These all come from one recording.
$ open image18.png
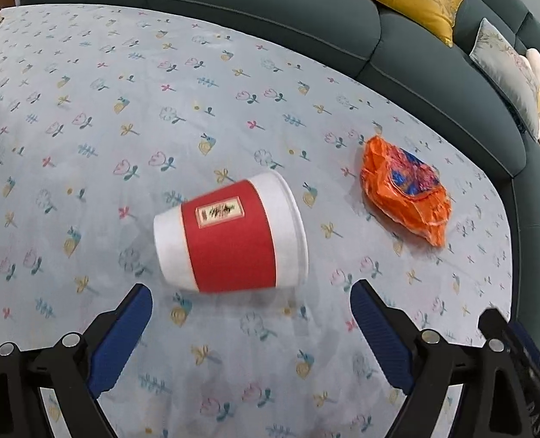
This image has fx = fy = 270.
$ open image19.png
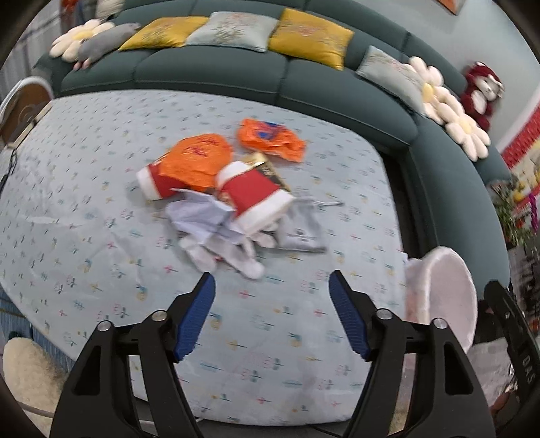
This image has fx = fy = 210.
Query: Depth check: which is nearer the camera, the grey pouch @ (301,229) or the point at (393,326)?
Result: The point at (393,326).
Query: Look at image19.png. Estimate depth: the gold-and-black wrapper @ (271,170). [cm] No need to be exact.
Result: 30 centimeters.
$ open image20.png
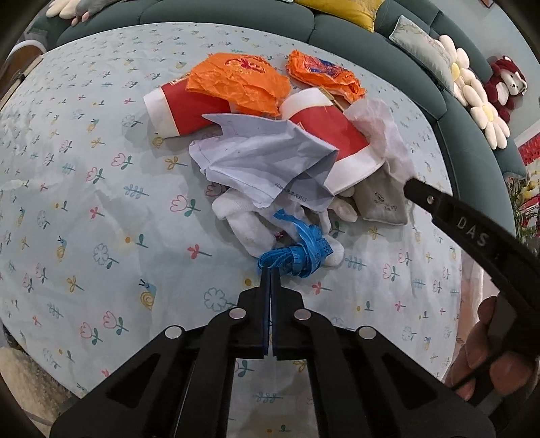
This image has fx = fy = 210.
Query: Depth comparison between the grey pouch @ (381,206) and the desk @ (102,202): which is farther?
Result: The grey pouch.
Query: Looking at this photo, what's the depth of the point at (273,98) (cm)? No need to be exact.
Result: 14 centimeters.
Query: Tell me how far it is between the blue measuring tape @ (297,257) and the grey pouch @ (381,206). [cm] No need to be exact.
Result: 11 centimeters.
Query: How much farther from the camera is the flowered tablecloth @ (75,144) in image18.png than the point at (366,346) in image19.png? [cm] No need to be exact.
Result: 12 centimeters.
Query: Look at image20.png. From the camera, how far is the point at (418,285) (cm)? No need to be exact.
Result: 18 centimeters.
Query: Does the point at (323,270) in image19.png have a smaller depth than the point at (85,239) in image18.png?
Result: No.
